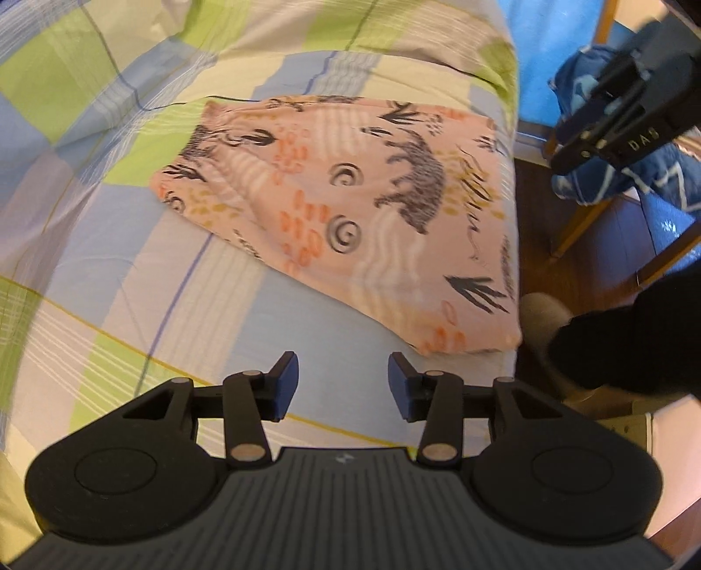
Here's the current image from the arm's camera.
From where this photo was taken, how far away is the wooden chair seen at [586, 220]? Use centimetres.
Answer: about 60 centimetres
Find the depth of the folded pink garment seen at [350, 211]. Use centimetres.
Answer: about 29 centimetres
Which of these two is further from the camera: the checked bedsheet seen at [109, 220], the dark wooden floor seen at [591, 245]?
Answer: the dark wooden floor
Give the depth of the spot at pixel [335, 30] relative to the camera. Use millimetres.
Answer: about 432 millimetres
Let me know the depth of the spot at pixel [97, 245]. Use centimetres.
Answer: about 31 centimetres
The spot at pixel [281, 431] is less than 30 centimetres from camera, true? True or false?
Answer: true
